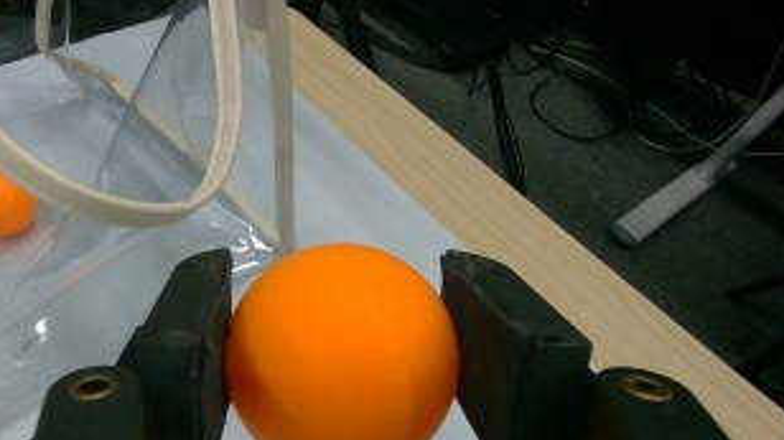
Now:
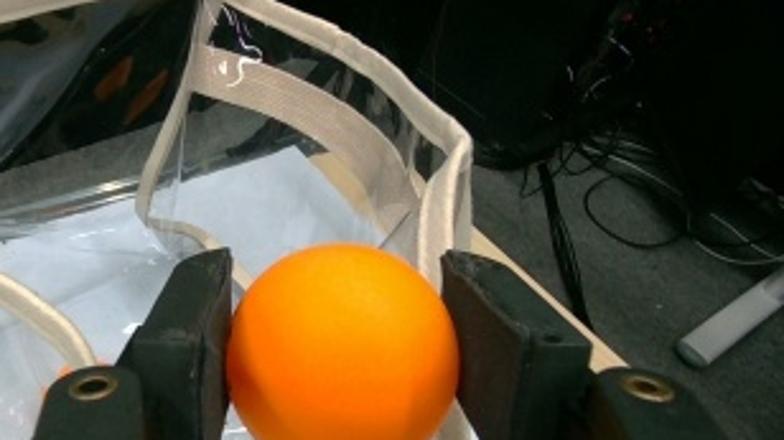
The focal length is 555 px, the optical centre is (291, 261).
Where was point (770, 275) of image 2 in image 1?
[701, 161]
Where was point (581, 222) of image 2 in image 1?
[527, 120]
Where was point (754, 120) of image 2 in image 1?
[687, 5]
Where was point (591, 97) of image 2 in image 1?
out of view
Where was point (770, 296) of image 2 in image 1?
[699, 179]
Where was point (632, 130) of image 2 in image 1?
[580, 29]
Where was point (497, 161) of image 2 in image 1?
[446, 63]
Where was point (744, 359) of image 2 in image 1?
[672, 238]
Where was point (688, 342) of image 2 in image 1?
[621, 224]
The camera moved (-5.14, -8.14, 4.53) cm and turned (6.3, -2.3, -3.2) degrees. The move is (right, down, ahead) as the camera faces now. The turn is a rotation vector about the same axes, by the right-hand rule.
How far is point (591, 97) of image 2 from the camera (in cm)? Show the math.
Match in image 1: out of view, so can't triangulate
Depth ~ 163.6 cm
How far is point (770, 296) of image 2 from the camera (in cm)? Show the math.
Match in image 1: (699, 179)
Lens distortion: small
Without the rotation = (699, 179) rotated by (-6.3, 2.3, 3.2) degrees = (733, 263)
Shift in x = 733 - 770 = -37 px
Pixels from centre = 733 - 291 = 442 px
Depth = (focal length * move right - pixels from centre * move ahead) / shift = (555 * (-5.14) - 442 * 4.53) / (-37) = (-2852.7 - 2002.26) / (-37) = -4854.96 / (-37) = 131.2 cm
